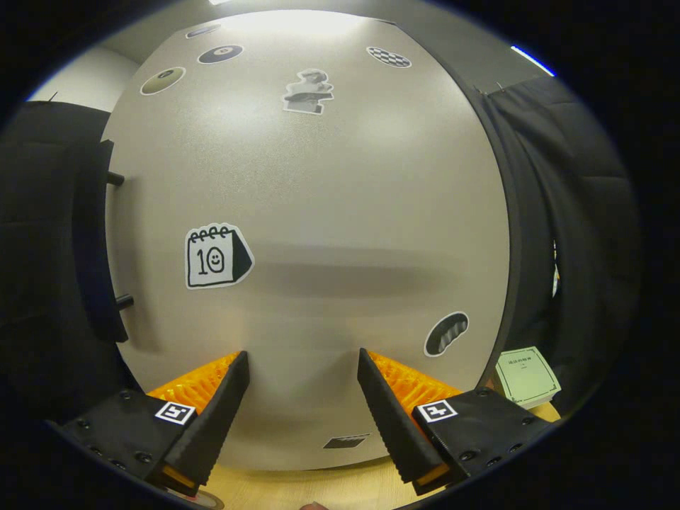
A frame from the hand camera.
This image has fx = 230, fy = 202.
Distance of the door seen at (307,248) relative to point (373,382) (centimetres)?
Around 10.2 centimetres

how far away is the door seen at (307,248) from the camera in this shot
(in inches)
Around 5.5 inches

